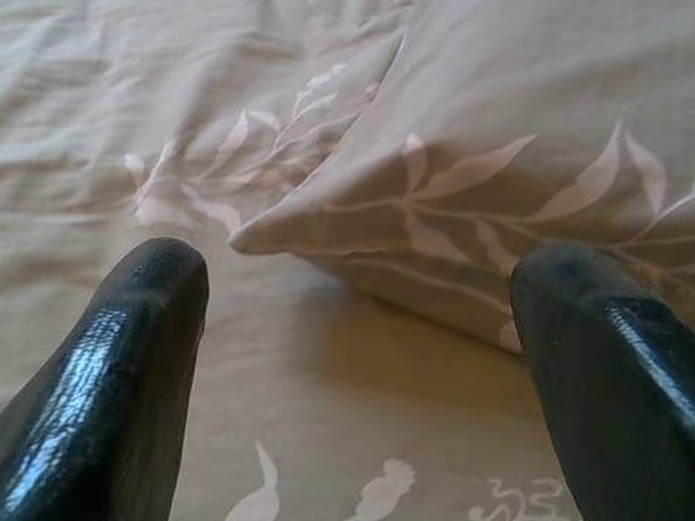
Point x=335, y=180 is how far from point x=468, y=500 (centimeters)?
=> About 14.9 centimeters.
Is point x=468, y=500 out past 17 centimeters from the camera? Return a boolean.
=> True
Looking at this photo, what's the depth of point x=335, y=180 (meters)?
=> About 0.255 meters.
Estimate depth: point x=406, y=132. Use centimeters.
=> Close to 24.6 centimeters.
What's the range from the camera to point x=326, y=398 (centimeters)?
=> Its depth is about 27.5 centimeters.
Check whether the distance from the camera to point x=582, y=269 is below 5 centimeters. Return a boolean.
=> False
